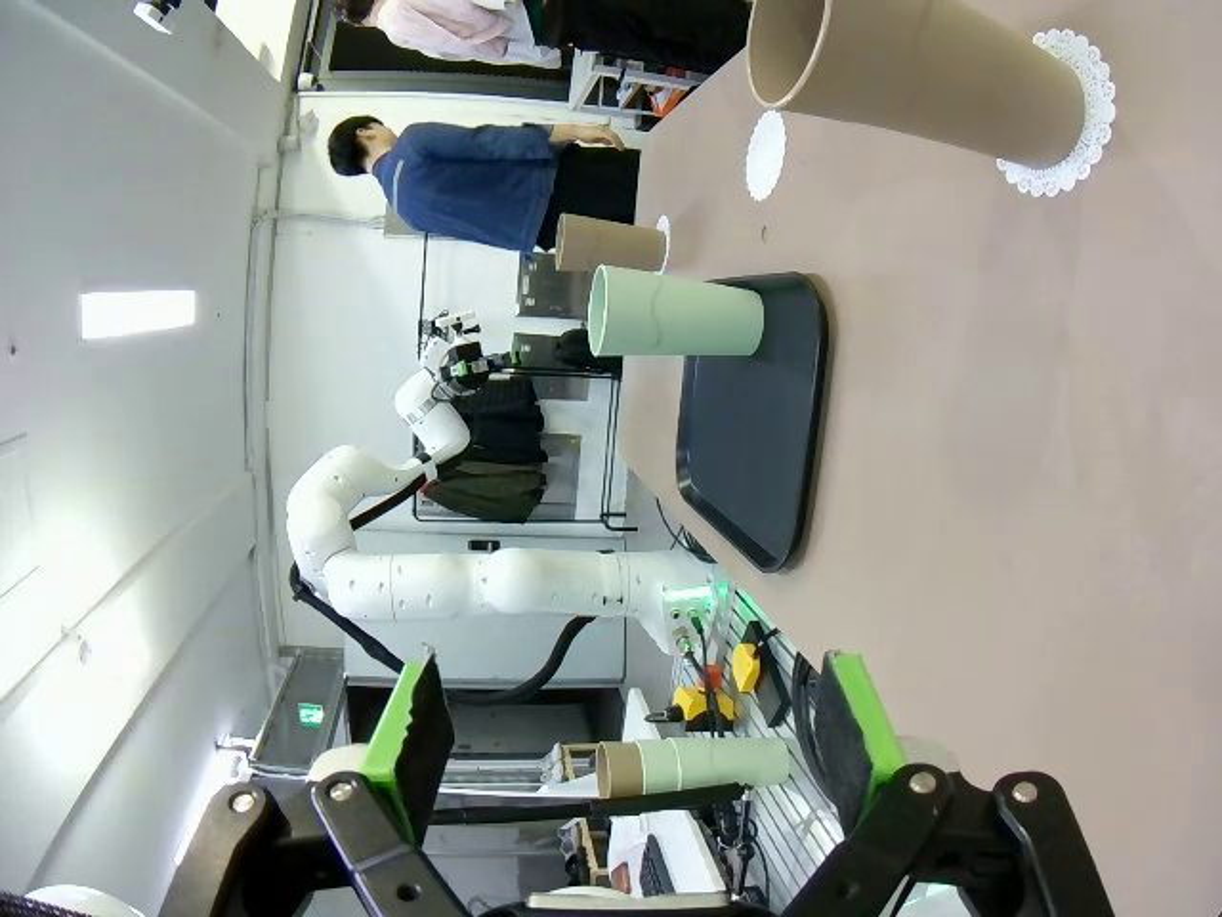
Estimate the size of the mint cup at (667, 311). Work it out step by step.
True span ≈ 16.7 cm
Edges: (589, 311), (762, 311)
Span in pixels = 762 − 589 = 173 px
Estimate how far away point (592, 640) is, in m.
4.58
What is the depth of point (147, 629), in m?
2.34
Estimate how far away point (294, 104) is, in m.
3.33
